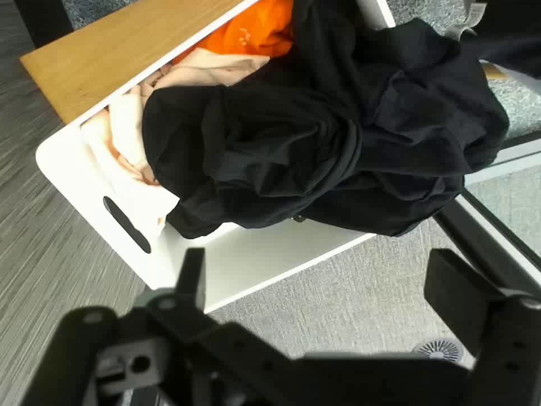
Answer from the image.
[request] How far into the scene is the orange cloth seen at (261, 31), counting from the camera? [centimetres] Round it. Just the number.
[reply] 48
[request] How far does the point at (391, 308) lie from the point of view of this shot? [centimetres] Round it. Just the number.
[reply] 191
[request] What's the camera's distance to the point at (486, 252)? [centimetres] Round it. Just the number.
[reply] 107
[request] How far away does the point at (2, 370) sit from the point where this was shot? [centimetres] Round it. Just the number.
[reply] 61
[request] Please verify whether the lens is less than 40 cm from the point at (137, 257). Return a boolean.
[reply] False
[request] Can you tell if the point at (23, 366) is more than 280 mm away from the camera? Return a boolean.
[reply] True
